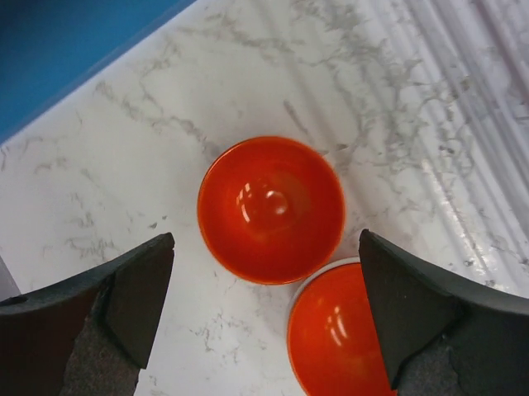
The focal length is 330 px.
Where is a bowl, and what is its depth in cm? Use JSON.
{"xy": [270, 206], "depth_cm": 27.7}
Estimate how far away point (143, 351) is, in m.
0.114
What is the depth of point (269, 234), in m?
0.276
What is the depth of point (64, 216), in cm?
33.0
